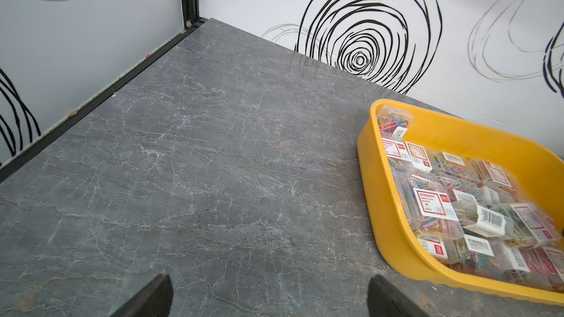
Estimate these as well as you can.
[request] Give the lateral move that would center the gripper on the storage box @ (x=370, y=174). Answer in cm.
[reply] right 13.6cm
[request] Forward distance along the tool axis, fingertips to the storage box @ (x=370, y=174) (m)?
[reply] about 0.184m
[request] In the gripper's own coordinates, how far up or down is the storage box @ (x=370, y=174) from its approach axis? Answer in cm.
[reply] down 5.4cm
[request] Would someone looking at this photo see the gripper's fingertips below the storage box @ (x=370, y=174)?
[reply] yes
